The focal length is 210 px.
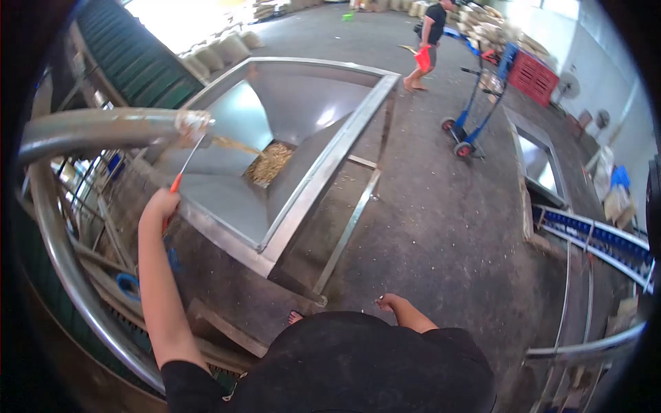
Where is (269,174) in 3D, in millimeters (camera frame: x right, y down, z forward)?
(-373, -178, 1074)

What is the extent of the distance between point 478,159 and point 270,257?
2170 millimetres

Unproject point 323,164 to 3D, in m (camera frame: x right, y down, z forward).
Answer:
(-0.043, -0.112, 0.537)

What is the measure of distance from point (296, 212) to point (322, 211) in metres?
1.103

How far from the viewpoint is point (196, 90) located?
3.214 feet

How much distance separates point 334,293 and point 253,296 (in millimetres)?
554

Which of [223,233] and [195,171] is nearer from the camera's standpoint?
[223,233]

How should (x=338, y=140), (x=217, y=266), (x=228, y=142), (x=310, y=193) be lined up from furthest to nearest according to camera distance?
(x=217, y=266) > (x=228, y=142) > (x=338, y=140) > (x=310, y=193)

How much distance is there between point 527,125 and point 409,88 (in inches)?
73.46

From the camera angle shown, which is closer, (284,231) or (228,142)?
(284,231)

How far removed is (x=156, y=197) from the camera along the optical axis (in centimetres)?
31.3

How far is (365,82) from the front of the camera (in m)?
1.025

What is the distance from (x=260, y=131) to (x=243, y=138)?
0.348 ft

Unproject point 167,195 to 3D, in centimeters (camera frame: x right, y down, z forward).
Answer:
(-36.2, -2.5, 33.4)

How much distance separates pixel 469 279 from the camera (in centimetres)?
130.9

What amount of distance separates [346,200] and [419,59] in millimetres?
1755

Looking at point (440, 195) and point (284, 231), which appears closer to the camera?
point (284, 231)

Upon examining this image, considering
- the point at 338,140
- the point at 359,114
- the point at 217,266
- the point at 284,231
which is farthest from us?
the point at 217,266

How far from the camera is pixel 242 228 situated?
1.041 meters

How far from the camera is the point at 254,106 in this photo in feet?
3.400

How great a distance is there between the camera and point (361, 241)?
1.527 meters

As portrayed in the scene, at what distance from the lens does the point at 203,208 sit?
1.631ft

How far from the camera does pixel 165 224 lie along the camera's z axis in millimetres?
338
